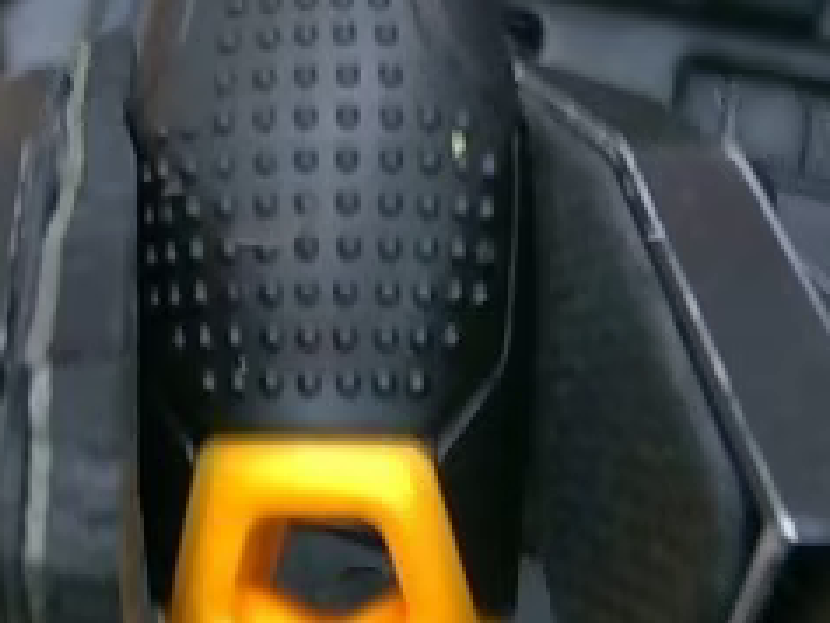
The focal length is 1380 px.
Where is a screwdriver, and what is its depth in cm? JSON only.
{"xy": [327, 264], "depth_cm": 7.4}
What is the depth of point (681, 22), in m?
0.177
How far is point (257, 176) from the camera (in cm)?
7.6
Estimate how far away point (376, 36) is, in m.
0.078
